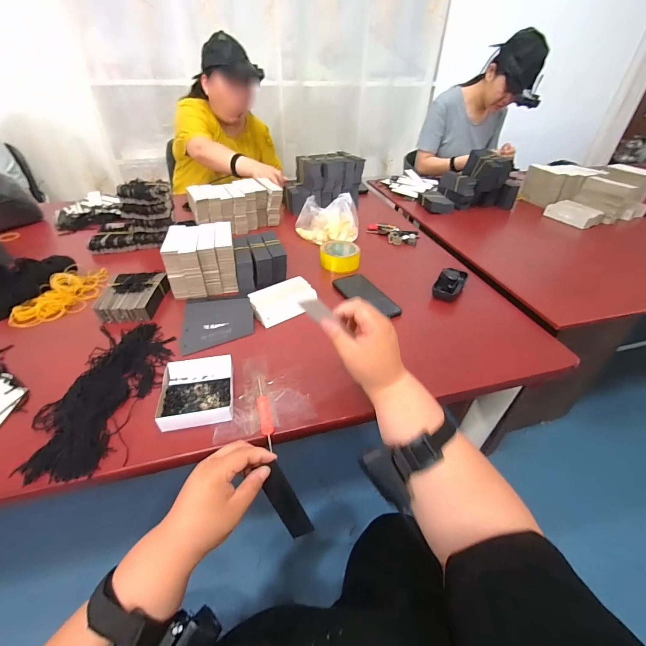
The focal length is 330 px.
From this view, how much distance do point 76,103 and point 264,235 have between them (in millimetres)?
1401

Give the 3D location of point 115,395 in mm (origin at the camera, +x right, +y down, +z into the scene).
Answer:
(-291, 102, 455)

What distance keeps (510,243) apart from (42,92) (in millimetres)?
2022

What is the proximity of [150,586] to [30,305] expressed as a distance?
59.8 centimetres

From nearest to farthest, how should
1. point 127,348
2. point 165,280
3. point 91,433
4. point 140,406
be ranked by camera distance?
point 91,433 → point 140,406 → point 127,348 → point 165,280

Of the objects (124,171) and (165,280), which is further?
(124,171)

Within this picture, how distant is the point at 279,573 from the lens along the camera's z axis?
0.922 metres

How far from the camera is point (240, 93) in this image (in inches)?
48.38

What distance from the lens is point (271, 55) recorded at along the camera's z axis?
1.558 meters

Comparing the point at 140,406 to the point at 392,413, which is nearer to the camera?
the point at 392,413

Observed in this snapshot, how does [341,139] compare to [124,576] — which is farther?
[341,139]

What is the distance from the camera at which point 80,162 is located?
156.3 cm

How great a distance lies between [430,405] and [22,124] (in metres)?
1.999

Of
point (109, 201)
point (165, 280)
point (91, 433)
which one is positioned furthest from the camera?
point (109, 201)

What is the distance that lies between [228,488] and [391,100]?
206.8cm

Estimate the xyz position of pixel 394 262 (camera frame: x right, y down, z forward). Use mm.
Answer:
(207, -175, 938)

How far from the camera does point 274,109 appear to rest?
5.490 feet

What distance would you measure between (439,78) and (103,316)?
2.003 m

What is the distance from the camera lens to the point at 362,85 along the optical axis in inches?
66.97

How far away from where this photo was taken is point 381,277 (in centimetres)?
97.1

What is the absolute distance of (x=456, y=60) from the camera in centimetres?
167.4

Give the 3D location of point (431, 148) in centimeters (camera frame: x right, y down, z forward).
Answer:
(50.4, -81.3, 151.4)

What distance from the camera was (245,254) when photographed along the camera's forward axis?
2.255 ft
